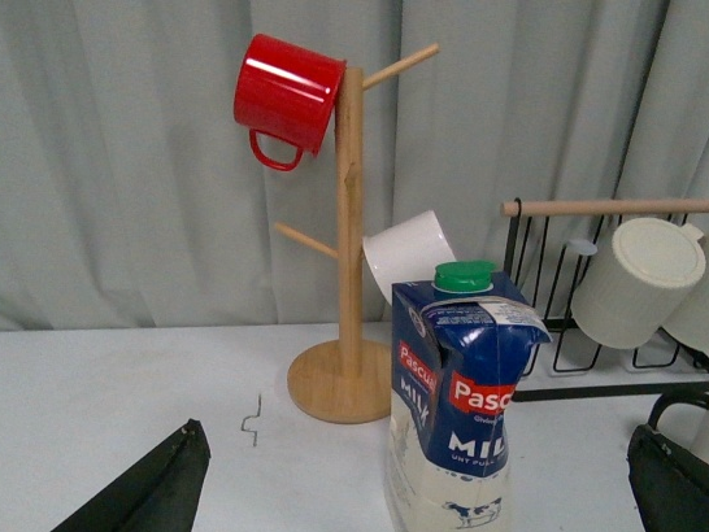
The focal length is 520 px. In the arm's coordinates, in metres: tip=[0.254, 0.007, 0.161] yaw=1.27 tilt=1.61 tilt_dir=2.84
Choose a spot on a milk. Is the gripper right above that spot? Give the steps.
Milk: pixel (457, 415)
Going straight down, the gripper lands: below the picture
Gap right in the picture ~ 0.041 m
Gap up in the picture ~ 0.124 m
Picture right, in the arm's axes = (cos(yaw), sin(yaw)) = (cos(1.27), sin(1.27)) = (0.296, 0.955)
Picture up, in the arm's axes = (-sin(yaw), cos(yaw)) = (-0.955, 0.296)
Move = gap right * picture right + gap up * picture up = 0.041 * (0.296, 0.955) + 0.124 * (-0.955, 0.296) = (-0.106, 0.076) m
Goal = tip + move = (0.254, 0.007) + (-0.106, 0.076) = (0.148, 0.083) m
Length of the move = sqrt((-0.106)**2 + 0.076**2) = 0.130 m
Lined up (within 0.02 m)? 0.130 >= 0.02, so no
